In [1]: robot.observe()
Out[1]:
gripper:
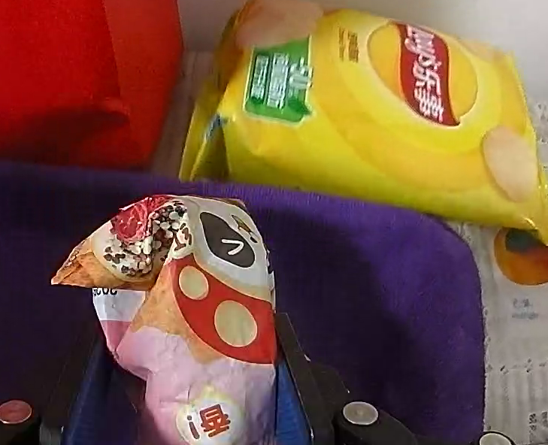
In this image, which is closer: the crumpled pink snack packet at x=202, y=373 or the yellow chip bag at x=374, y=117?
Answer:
crumpled pink snack packet
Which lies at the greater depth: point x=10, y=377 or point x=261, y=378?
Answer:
point x=10, y=377
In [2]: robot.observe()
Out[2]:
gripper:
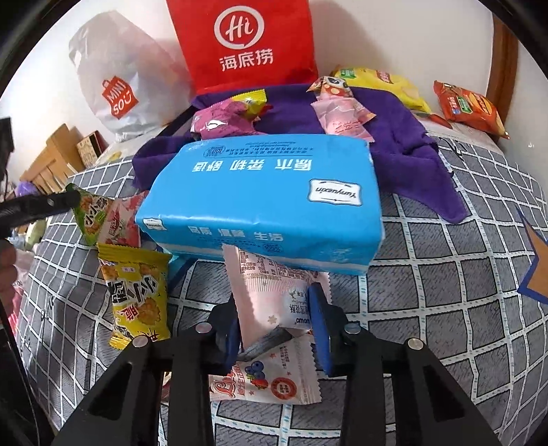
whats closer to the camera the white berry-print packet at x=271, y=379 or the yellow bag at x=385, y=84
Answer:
white berry-print packet
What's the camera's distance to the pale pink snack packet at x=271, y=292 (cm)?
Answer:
10.1
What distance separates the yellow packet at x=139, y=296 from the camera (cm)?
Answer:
11.1
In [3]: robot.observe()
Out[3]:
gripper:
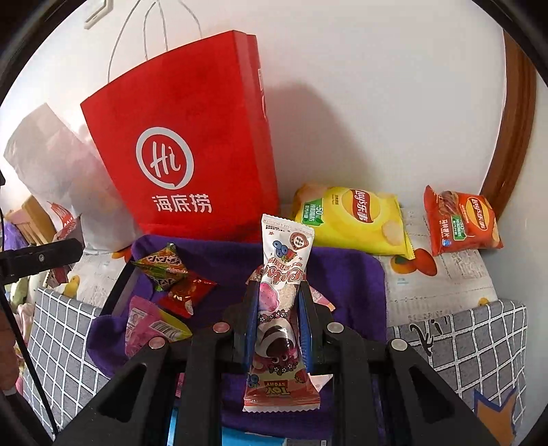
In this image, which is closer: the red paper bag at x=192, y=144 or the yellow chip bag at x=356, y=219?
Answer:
red paper bag
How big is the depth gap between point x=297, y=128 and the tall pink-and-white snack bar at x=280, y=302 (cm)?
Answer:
19.0
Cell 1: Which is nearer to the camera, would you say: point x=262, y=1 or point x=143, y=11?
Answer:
point x=143, y=11
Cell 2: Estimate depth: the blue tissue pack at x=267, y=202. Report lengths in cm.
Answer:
11.0
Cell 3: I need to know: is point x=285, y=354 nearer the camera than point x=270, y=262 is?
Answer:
Yes
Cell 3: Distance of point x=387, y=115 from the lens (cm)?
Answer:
25.9
